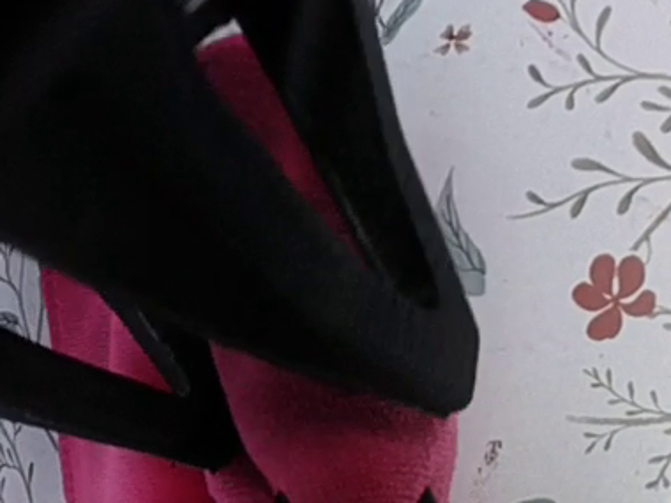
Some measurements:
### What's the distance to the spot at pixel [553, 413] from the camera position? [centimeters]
11.8 cm

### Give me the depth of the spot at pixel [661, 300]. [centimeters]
11.6 cm

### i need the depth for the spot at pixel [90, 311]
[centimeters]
16.6 cm

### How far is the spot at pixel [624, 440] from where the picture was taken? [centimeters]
11.0 cm

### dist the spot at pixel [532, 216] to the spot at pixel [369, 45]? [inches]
2.9 in

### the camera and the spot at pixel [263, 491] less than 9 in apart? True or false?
True

